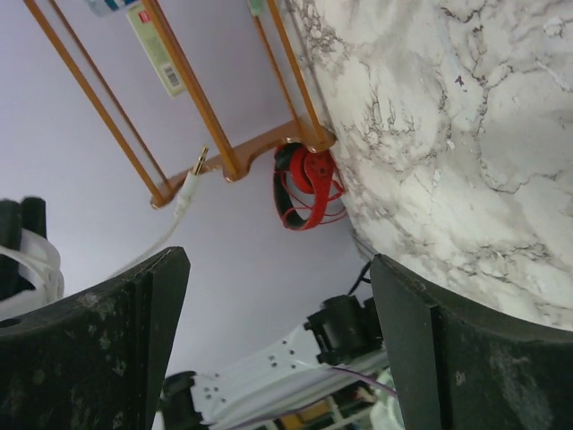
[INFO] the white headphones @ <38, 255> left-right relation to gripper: left
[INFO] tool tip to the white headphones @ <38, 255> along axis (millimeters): 54
